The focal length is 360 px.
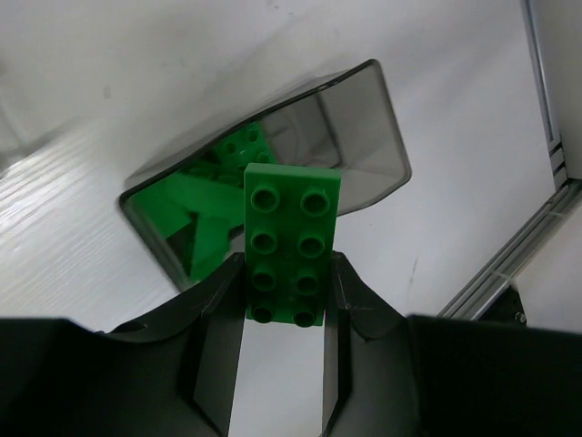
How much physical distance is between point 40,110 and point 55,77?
19mm

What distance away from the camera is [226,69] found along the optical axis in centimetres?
22.7

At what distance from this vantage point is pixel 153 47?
206mm

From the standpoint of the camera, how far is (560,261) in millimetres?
462

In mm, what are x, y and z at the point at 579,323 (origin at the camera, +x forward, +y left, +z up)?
(530, -433, -152)

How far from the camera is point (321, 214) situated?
0.381 feet

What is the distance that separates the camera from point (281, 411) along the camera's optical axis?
31.7 centimetres

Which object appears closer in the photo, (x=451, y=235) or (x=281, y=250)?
(x=281, y=250)

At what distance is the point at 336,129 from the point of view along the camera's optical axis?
27.2 cm

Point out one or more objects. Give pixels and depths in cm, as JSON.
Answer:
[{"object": "dark smoky grey container", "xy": [367, 124], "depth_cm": 24.5}, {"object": "metal rail", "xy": [523, 247], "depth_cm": 42.7}, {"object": "dark green two-by-four lego", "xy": [291, 242], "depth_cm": 12.4}]

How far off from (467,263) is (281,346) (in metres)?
0.227

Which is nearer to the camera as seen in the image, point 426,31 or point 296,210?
point 296,210

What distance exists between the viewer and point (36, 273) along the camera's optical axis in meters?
0.207

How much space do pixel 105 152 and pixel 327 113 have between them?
15.4cm

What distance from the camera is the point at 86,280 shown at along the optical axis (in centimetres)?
21.9

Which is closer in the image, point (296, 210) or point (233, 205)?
point (296, 210)

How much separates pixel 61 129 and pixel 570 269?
23.26 inches

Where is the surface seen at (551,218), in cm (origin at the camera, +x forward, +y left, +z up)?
(44.8, -33.0, 0.5)
